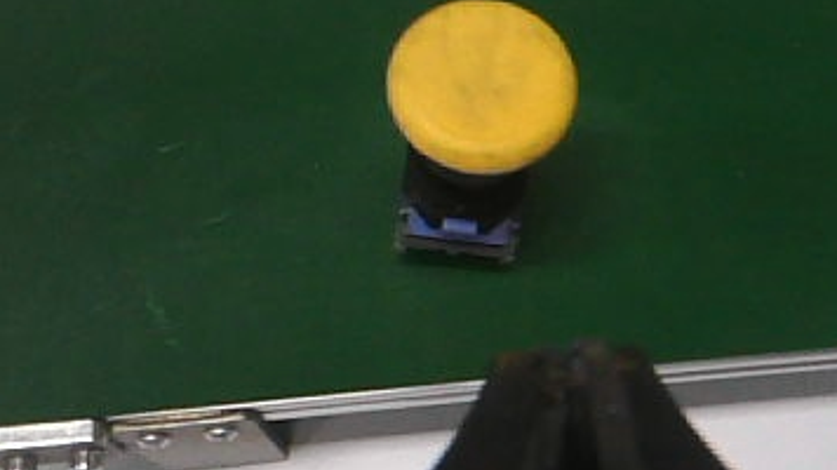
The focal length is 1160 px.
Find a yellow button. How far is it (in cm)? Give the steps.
Pixel: (483, 88)
Edges: (416, 21), (547, 152)
Size in pixels = sqrt((547 - 416)**2 + (152 - 21)**2) = 185 px
Real size ~ 3.8 cm
Distance = focal length * real size / size in pixels = 1160 * 3.8 / 185 = 23.8 cm
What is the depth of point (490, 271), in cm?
29.4
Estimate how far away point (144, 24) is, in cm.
31.2
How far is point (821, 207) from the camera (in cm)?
30.8
